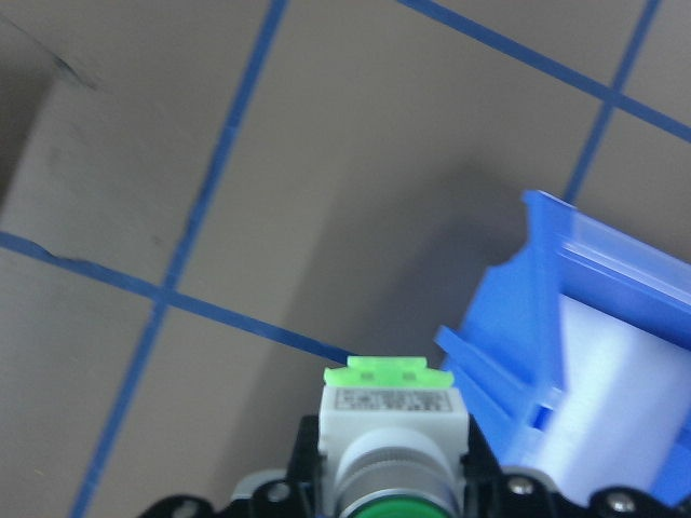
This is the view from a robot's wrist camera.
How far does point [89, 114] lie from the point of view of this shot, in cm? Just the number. 30.9
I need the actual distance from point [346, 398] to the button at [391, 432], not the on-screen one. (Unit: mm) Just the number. 16
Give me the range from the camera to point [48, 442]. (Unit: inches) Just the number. 12.9
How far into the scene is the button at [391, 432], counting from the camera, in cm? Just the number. 13.3
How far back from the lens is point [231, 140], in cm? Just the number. 32.2
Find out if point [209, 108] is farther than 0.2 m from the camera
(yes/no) yes
